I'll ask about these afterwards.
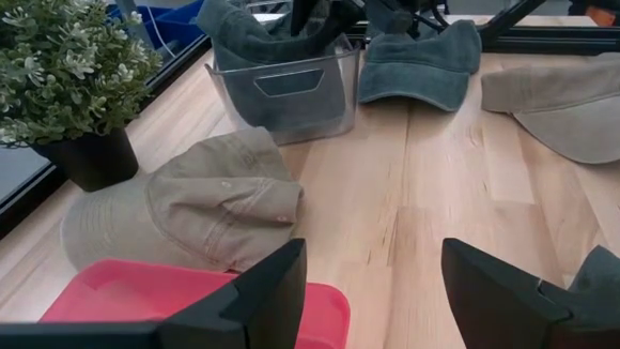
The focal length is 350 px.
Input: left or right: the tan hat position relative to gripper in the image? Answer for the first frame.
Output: Right.
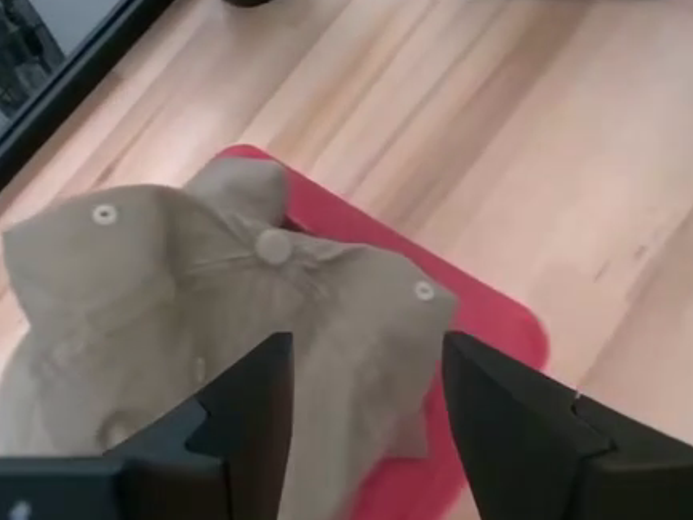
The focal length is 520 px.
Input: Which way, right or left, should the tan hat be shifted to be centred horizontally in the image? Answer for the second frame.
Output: Right.
